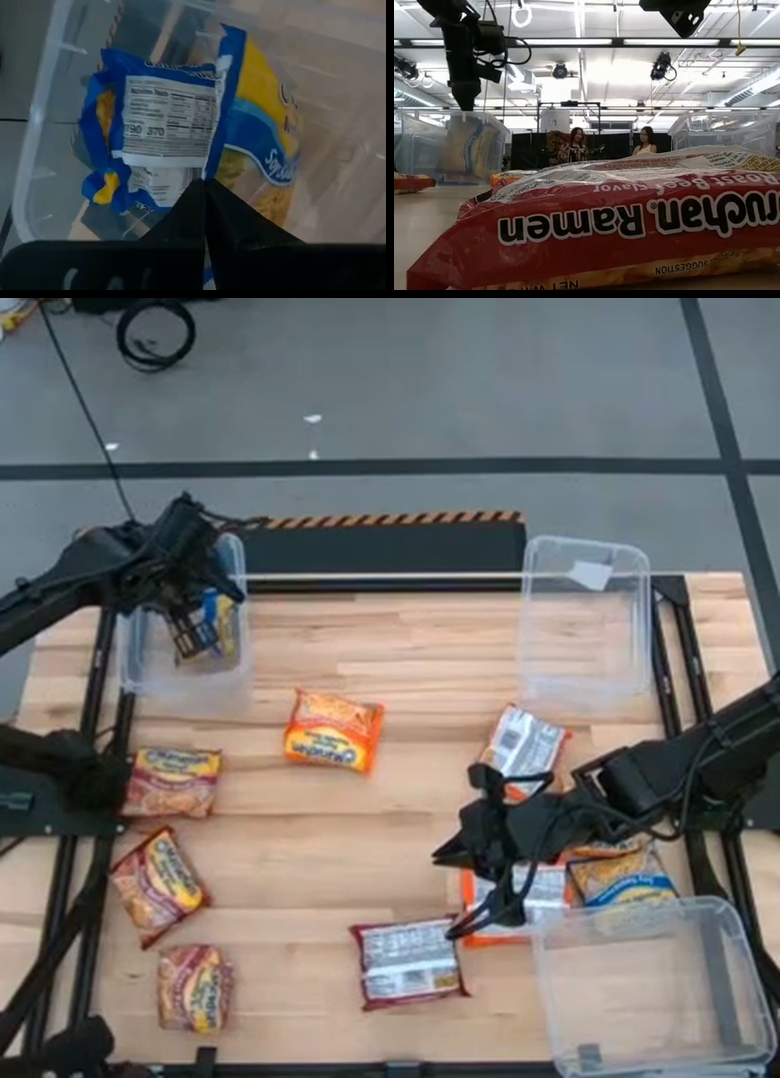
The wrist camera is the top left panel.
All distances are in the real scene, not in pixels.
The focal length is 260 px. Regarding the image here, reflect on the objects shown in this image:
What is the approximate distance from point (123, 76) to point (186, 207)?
0.12m

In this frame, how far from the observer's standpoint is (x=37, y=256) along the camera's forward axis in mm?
33

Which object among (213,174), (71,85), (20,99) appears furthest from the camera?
(20,99)

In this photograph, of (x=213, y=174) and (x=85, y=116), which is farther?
(x=85, y=116)

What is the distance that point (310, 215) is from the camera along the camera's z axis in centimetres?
24.4

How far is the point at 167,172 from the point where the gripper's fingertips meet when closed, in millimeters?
79

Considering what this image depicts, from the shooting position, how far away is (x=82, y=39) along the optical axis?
149 mm

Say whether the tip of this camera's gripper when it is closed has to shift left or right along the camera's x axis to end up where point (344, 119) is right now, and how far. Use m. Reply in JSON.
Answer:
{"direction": "right", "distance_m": 0.123}

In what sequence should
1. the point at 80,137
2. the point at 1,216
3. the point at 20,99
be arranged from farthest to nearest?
the point at 1,216, the point at 20,99, the point at 80,137

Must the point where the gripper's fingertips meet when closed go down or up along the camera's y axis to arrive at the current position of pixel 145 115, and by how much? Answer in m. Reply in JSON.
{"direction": "up", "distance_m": 0.040}

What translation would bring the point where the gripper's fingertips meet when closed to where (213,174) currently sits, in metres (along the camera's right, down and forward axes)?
(0.002, -0.007, 0.004)

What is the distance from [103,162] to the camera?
18.9cm

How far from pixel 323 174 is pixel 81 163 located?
0.675 feet

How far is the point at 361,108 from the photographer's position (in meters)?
0.22

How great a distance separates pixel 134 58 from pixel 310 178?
0.18m

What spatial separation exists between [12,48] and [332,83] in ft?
6.13

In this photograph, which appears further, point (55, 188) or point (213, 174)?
point (55, 188)

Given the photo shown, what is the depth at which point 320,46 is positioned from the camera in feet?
0.74

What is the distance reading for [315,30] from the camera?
0.745ft

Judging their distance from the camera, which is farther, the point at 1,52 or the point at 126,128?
the point at 1,52

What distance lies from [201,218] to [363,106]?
8.30 inches

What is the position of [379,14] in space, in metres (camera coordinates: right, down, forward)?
(0.147, -0.103, 0.210)

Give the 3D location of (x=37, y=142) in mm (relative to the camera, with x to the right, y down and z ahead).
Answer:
(-99, -2, 162)

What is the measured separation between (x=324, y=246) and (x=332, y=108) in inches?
8.77

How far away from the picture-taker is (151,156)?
179mm

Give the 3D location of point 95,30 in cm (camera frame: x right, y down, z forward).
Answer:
(-5.8, -6.8, 15.3)

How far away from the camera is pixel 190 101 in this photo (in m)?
0.18
